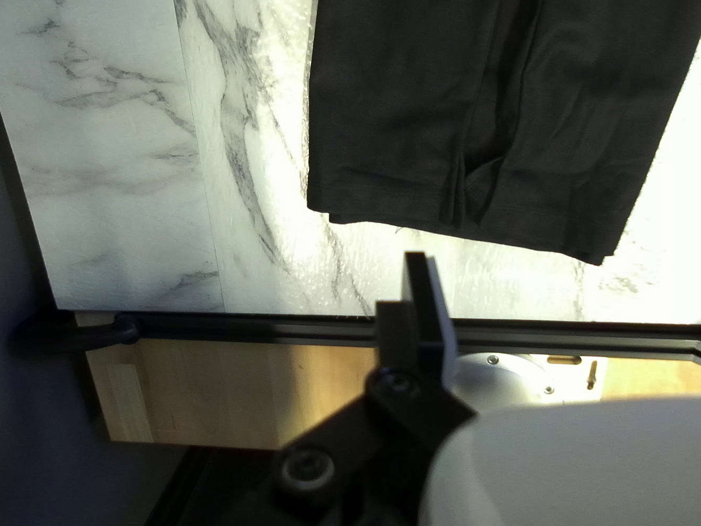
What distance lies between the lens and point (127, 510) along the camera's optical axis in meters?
0.706

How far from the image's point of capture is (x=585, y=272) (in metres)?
0.444

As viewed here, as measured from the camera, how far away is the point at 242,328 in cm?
49.6

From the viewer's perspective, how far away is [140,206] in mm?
472

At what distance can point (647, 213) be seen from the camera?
419 millimetres

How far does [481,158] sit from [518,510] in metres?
0.363

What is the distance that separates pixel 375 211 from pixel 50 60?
26.4cm

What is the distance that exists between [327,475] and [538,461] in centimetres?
3.6

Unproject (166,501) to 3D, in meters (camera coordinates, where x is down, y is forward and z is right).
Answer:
(0.330, 0.791, -0.254)

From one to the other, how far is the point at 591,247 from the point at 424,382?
35.4 centimetres

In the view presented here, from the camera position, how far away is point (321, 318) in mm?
493

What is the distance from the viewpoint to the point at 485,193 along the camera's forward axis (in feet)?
1.362

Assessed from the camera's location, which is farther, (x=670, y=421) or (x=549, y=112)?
(x=549, y=112)

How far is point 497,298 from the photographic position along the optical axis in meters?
0.463

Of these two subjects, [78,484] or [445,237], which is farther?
[78,484]

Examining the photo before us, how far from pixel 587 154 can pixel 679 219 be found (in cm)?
9.0

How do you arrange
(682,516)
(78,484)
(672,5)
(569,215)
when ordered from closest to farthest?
(682,516), (672,5), (569,215), (78,484)

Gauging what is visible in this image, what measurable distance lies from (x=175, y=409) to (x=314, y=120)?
32.7cm

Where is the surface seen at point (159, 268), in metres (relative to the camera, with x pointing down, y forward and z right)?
(0.005, 0.494, -0.163)

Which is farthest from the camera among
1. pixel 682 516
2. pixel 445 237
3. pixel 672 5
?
pixel 445 237

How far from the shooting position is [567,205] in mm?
413

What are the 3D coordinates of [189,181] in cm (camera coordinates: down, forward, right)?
(-6.4, 45.7, -12.6)

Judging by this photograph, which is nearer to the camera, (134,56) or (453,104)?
(453,104)
